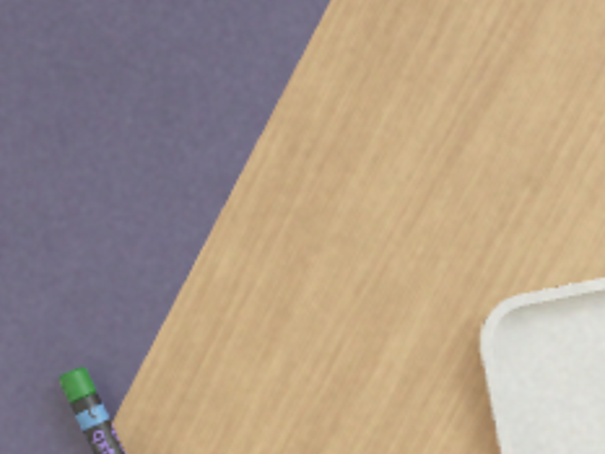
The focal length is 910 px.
Using depth, how far is the spot at <310, 346> from the spot at <442, 268>? No need to be exact.
Just about 3 inches.
What's the as-the-crow-flies distance from the spot at <398, 310> to the spot at <481, 66>? No need to be exact.
Straight line: 5 inches.
What distance is the spot at <481, 66> from the camera at? No need to be exact.
Roughly 17 inches.
Estimate the camera's range to the spot at <442, 268>. No need to be exact.
Maybe 17 inches.
Estimate the distance from the camera to the spot at <398, 310>. No need to be exact.
17 inches.
distance from camera to the spot at <310, 346>? No need to be exact.
Around 17 inches.
